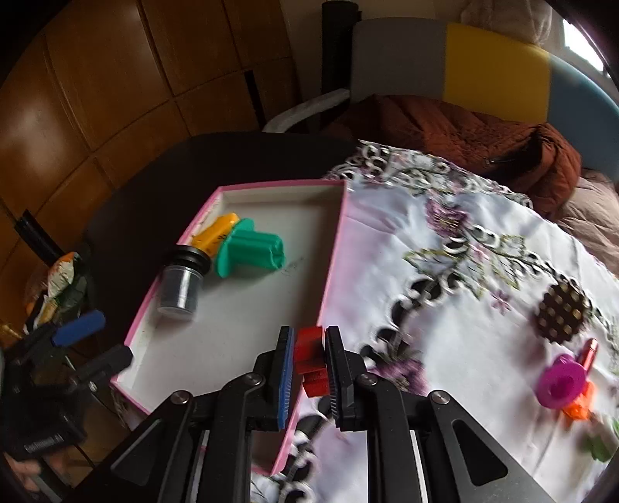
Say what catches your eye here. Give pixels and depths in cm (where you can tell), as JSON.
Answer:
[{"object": "tablecloth", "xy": [425, 293], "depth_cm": 20.6}, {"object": "pink-edged box", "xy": [332, 266]}, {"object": "brown perforated disc", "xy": [560, 311]}, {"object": "small red block", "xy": [309, 357], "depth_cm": 11.0}, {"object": "black cap", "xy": [181, 286], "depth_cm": 20.3}]

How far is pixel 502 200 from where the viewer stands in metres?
0.263

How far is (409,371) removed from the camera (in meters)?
0.166

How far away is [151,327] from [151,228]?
0.232 meters

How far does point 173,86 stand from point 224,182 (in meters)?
0.725

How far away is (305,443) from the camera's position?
0.151 meters

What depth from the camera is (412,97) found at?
54.1cm

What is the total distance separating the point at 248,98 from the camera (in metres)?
0.928

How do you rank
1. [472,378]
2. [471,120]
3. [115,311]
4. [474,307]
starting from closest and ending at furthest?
[472,378]
[474,307]
[115,311]
[471,120]

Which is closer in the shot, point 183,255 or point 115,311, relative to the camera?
point 183,255

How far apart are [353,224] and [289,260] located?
8.5cm

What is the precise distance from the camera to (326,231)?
266 millimetres

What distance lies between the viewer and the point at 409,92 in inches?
24.17

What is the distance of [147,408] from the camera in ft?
0.560

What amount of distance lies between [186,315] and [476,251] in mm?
318

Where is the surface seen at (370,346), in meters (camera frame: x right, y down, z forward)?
(0.053, 0.065, 0.191)

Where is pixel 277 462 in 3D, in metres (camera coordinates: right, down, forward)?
(-0.021, 0.137, 0.129)

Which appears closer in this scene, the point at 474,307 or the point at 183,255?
the point at 474,307
